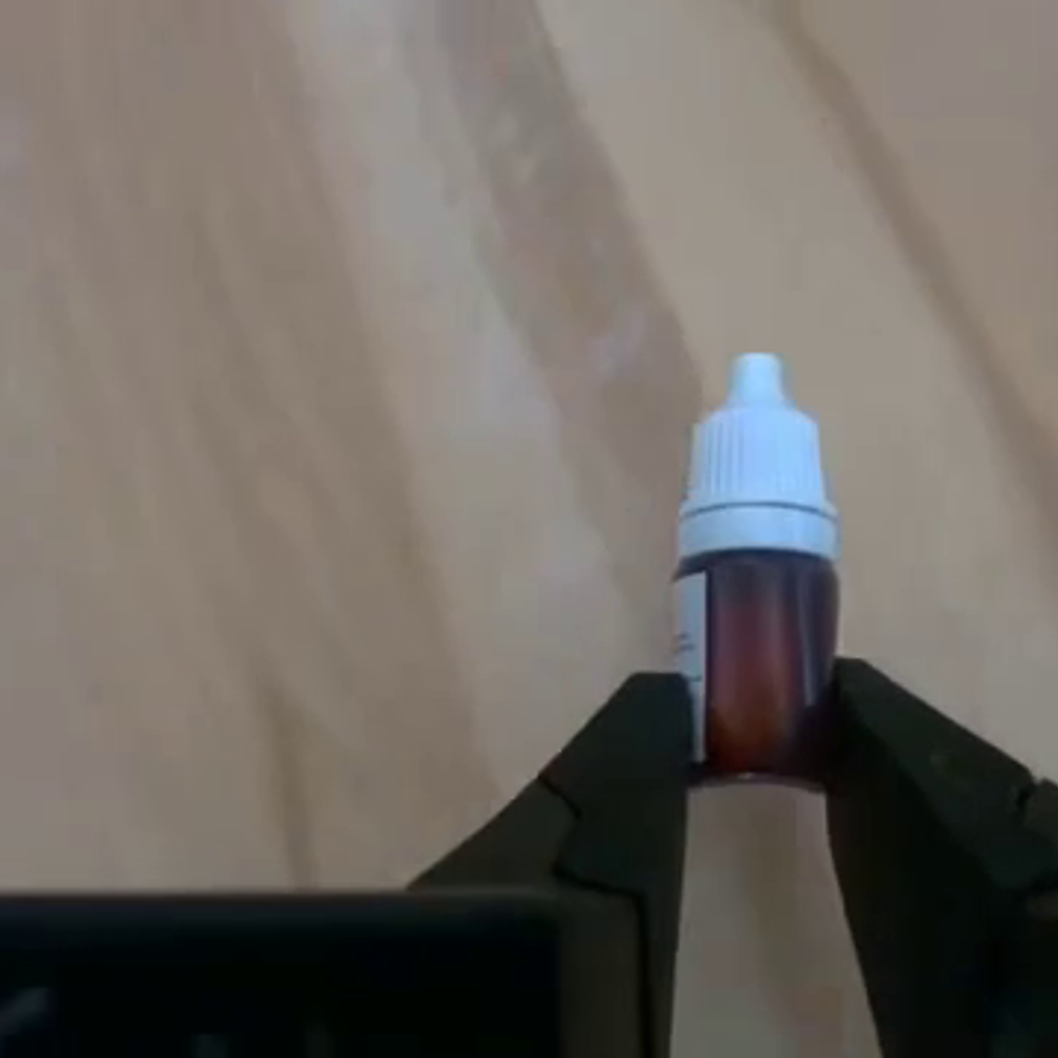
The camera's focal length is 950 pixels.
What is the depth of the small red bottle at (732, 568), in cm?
9.7
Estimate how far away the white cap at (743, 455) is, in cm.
10.6
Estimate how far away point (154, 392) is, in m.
0.14
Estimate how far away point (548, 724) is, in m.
0.12
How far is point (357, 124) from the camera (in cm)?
16.1
